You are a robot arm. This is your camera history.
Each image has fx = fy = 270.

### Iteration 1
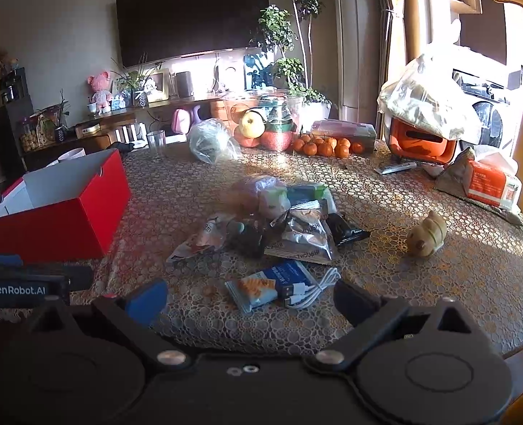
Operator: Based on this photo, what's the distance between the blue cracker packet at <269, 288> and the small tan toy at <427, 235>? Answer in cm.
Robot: My estimate is 21.9 cm.
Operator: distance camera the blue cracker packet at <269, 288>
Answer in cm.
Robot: I'd estimate 28.4 cm.
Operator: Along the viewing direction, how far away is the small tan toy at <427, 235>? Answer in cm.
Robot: Close to 30.6 cm.

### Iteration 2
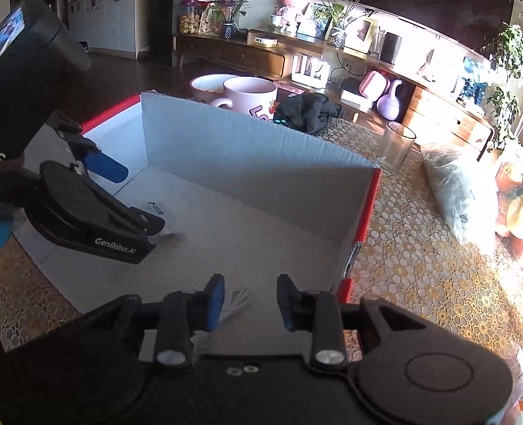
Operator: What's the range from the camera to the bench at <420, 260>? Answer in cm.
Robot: It's about 29.1 cm away.
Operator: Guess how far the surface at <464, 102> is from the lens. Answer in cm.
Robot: Its depth is about 113.4 cm.
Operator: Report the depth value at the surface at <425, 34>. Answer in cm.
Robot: 116.9 cm, roughly.

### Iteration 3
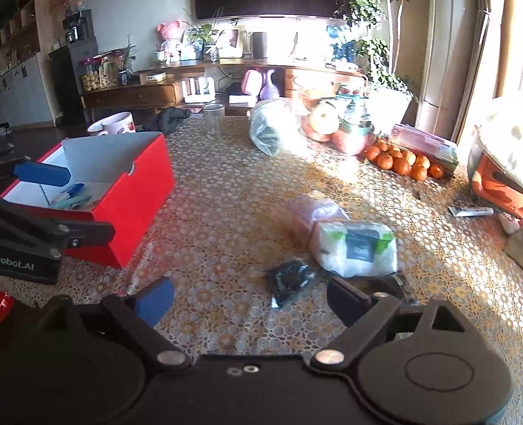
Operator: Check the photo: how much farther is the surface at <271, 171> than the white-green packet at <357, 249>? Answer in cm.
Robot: 19.8 cm, approximately.
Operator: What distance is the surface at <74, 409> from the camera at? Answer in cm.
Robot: Roughly 3.1 cm.
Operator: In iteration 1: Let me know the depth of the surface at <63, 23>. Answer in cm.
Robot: It's about 145.1 cm away.
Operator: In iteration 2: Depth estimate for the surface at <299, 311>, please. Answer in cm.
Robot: I'd say 9.2 cm.
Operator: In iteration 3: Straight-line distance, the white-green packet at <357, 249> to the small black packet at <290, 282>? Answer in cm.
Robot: Somewhere around 9.6 cm.
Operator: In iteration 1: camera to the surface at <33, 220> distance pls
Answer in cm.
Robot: Close to 28.8 cm.
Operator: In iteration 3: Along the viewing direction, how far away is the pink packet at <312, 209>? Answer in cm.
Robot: Roughly 35.7 cm from the viewpoint.
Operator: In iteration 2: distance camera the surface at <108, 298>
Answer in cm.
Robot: 20.7 cm, roughly.
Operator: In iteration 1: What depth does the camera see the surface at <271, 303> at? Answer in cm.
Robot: 28.5 cm or so.
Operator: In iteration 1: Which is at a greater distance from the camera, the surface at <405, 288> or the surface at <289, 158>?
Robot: The surface at <289, 158> lies farther out.
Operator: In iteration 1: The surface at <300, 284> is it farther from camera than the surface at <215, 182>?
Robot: no
